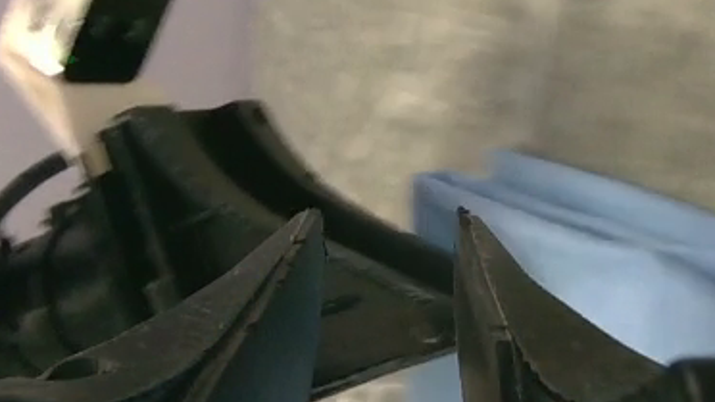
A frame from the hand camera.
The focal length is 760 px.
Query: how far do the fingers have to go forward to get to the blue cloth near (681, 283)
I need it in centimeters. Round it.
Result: 1 cm
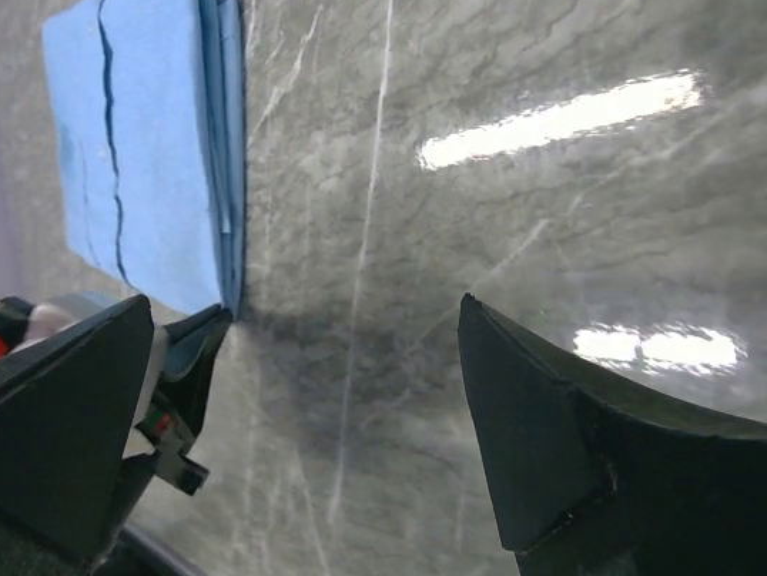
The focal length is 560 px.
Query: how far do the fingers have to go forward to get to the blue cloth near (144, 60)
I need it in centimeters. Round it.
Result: 23 cm
